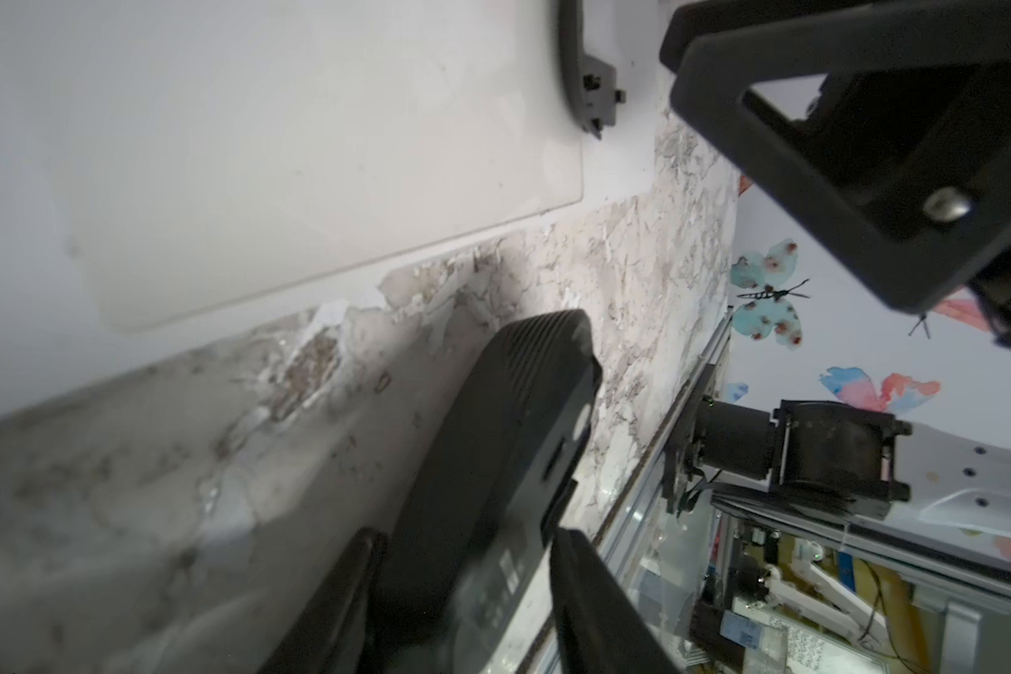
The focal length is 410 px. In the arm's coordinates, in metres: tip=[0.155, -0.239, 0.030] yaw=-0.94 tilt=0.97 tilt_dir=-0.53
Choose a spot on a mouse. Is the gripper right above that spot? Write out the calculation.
Mouse: at (509, 424)
Going straight down, the gripper lands at: (467, 547)
Offset right in the picture ≈ 0.003 m
Offset up in the picture ≈ 0.029 m
Picture right, in the arm's axes = (cos(yaw), sin(yaw)) = (cos(-0.94), sin(-0.94)) = (0.590, -0.808)
Picture up, in the arm's axes = (-sin(yaw), cos(yaw)) = (0.808, 0.590)
Move = offset right × picture right + offset up × picture up = 0.003 × (0.590, -0.808) + 0.029 × (0.808, 0.590) = (0.025, 0.015) m
Target = tip + move = (0.155, -0.239) + (0.025, 0.015) = (0.180, -0.224) m
Length of the move = √(0.025² + 0.015²) = 0.029 m
Lined up (within 0.02 m)? 0.029 ≥ 0.02, so no
